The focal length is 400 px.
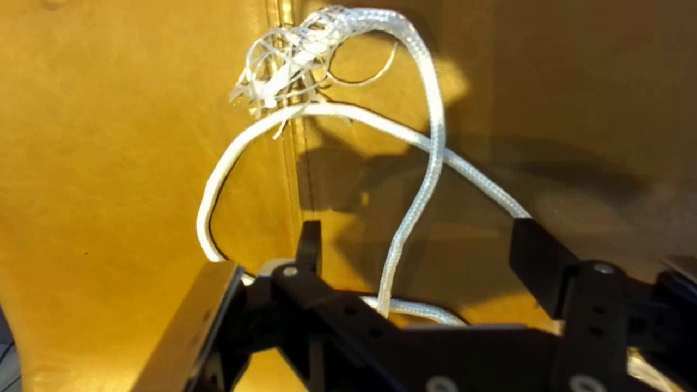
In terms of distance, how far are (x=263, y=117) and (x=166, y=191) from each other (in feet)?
0.241

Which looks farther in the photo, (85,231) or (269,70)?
(85,231)

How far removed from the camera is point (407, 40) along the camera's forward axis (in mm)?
163

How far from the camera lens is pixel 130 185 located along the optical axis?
8.65 inches

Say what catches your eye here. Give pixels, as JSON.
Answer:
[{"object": "frayed white cord", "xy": [435, 135]}]

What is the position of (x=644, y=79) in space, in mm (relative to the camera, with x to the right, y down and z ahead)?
(114, -45, 154)

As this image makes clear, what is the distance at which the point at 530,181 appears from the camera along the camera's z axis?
0.584 ft

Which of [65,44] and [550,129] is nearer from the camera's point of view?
[550,129]

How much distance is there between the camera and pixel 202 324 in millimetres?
93

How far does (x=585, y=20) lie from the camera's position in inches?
5.91

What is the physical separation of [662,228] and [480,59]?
0.110 m

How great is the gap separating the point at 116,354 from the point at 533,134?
287 mm

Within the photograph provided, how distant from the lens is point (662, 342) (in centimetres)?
10.8

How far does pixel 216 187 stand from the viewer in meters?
0.209

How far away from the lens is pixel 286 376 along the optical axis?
25.4 cm

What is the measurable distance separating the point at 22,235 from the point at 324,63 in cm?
21.3

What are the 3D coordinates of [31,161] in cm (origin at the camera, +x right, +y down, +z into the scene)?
(-17.5, -1.9, 22.2)

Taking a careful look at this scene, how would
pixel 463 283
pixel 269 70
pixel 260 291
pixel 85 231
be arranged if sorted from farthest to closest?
pixel 85 231 > pixel 463 283 > pixel 269 70 > pixel 260 291
